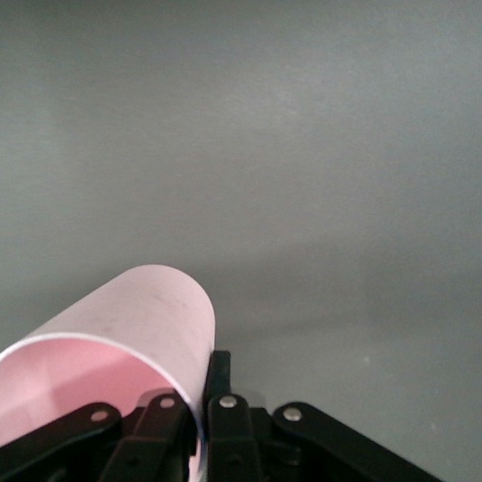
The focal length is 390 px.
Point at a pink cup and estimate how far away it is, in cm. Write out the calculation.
Location: (138, 336)
Opposite edges: (6, 348), (205, 377)
Span in pixels = √((205 − 6)² + (377 − 348)²) = 201 px
Real span ≈ 6.2 cm
Depth = focal length × real span / span in pixels = 390 × 6.2 / 201 = 12.0 cm
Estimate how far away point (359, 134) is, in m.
0.287
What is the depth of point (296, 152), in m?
0.289
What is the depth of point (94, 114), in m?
0.285
